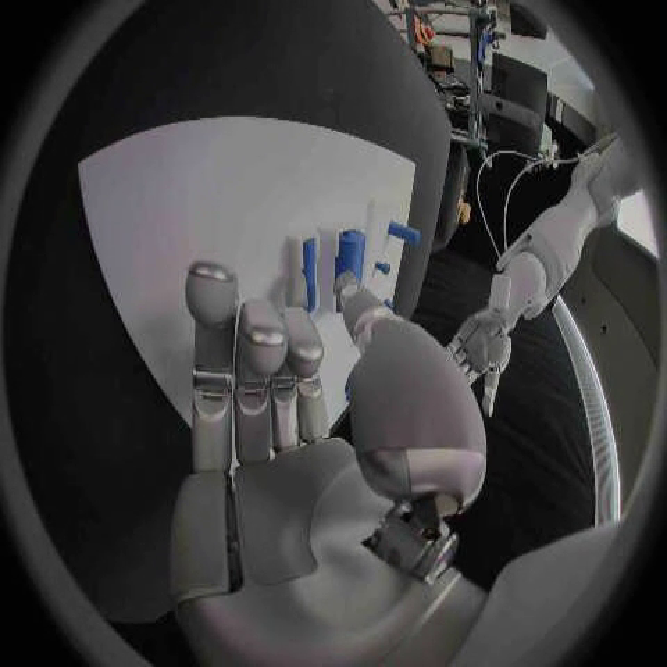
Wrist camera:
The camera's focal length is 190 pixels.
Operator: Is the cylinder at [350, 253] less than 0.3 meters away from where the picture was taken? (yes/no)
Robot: Yes.
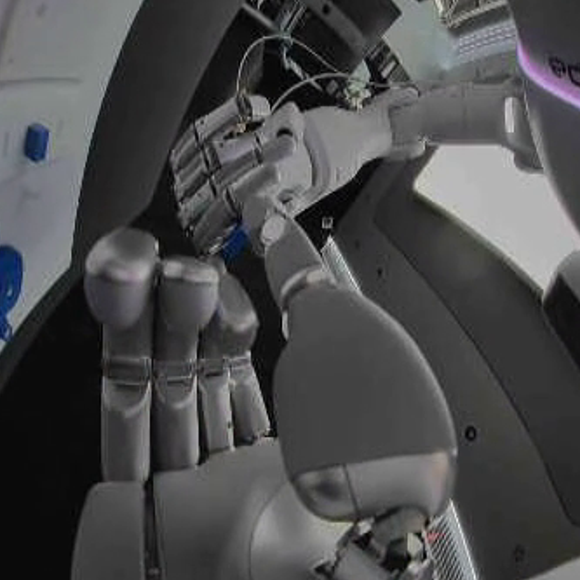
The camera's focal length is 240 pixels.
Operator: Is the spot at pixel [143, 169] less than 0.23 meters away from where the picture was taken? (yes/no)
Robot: No.
